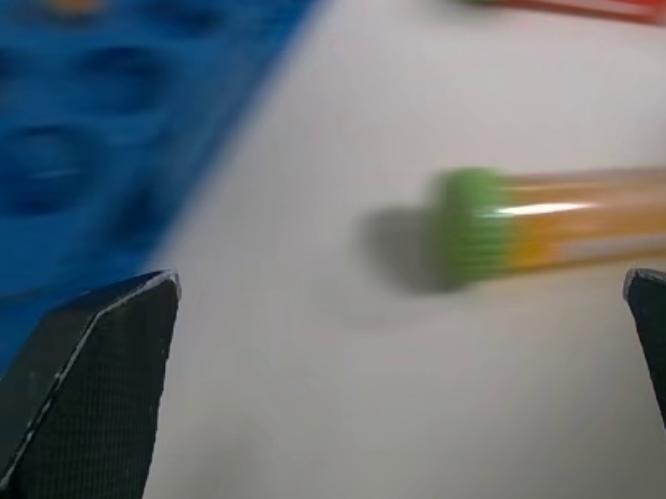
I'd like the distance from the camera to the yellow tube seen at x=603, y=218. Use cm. 19.5 cm
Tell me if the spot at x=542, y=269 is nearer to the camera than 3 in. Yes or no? no
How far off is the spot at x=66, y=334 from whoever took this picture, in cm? 7.1 cm
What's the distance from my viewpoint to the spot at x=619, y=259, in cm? 20.4 cm
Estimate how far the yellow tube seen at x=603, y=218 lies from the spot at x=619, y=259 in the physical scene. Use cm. 1.7 cm
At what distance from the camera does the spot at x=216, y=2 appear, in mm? 201 mm
